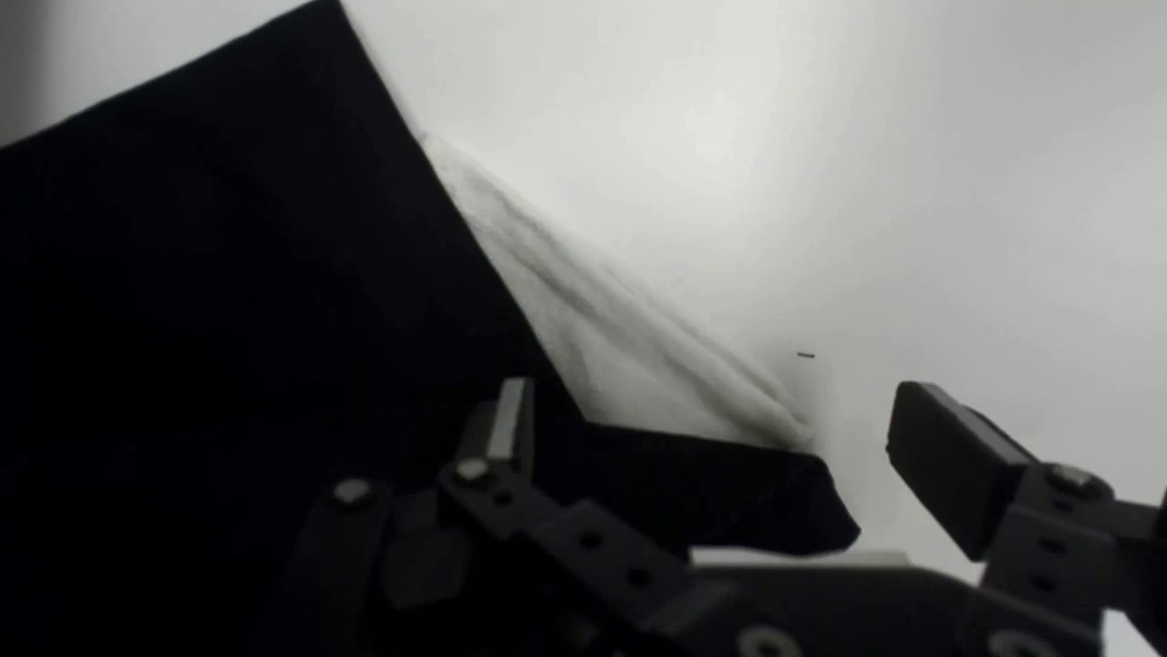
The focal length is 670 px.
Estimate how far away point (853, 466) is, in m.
0.195
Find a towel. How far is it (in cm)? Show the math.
Position in the image: (629, 365)
Opposite edges: (559, 374), (629, 277)
Span in the image = √((629 − 559)² + (374 − 277)²) = 120 px
Physical span ≈ 3.7 cm
Depth = focal length × physical span / span in the image = 670 × 3.7 / 120 = 20.7 cm
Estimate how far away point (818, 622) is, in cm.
8.5
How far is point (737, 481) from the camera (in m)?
0.185
